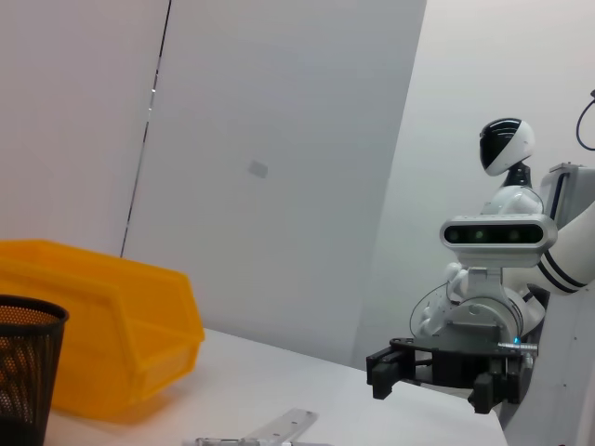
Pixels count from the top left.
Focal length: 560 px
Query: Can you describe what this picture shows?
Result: A white table holds a yellow-orange plastic bin, a black mesh cup and some metal items, with a white robot with a black-and-white head and a black gripper on the right, in front of pale panels.
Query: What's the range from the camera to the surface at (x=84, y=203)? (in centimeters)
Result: 80
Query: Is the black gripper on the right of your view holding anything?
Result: No, the black gripper doesn't appear to be holding anything.
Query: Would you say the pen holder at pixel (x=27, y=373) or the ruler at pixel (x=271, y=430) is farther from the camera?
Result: ruler
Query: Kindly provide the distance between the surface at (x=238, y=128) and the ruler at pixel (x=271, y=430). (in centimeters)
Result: 52
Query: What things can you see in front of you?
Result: I can see a yellow-orange bin, a black mesh cup, some metal items, a white table, pale wall panels and a white robot with a camera and a black gripper.
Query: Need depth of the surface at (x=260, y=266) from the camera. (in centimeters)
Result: 89
